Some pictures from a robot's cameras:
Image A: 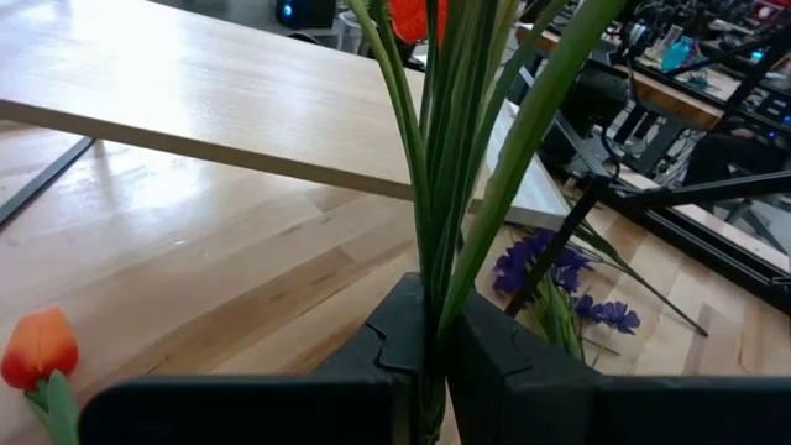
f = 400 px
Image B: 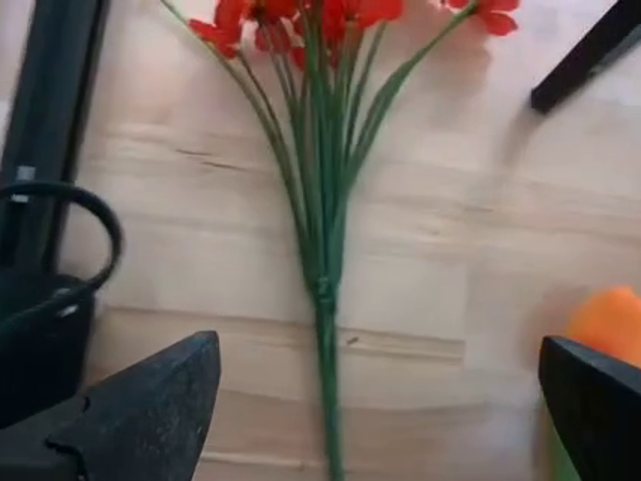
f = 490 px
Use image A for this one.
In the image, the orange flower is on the left.
